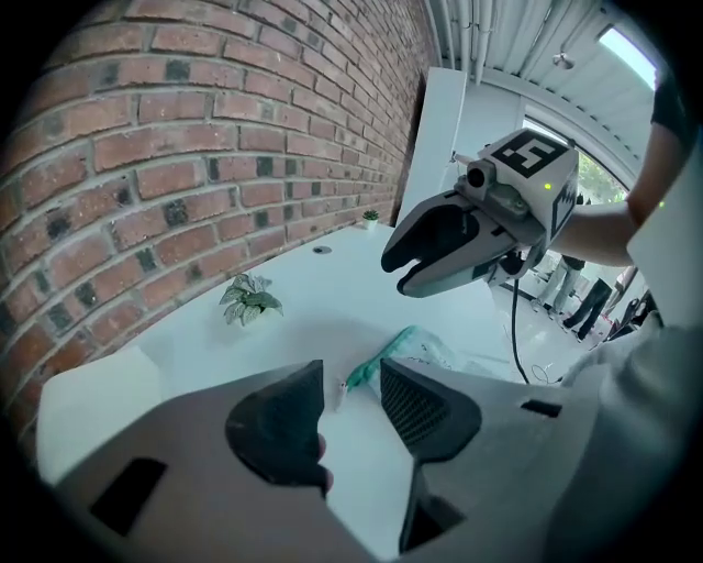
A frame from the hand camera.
Operator: The spot at (x=212, y=184) — depth? A rough figure will do.
Robot: 226 millimetres
Operator: Depth estimate for the spot at (x=333, y=194), please. A rough figure will do.
Robot: 555 millimetres
Operator: Depth estimate for the spot at (x=282, y=158), please. A rough figure will do.
Robot: 327 millimetres
